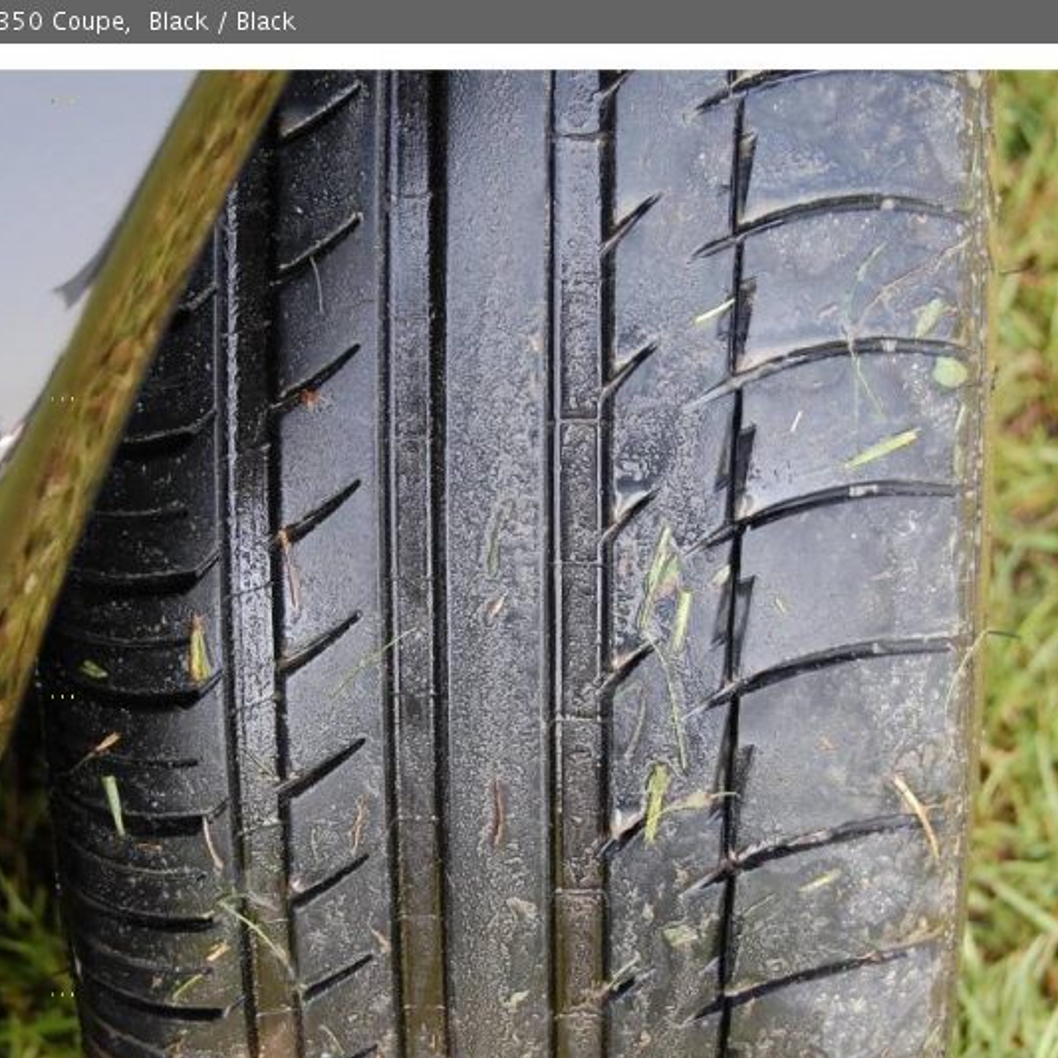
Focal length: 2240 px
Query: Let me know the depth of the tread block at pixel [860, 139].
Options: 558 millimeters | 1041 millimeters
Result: 558 millimeters
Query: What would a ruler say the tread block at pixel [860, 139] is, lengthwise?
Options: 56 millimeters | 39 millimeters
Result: 56 millimeters
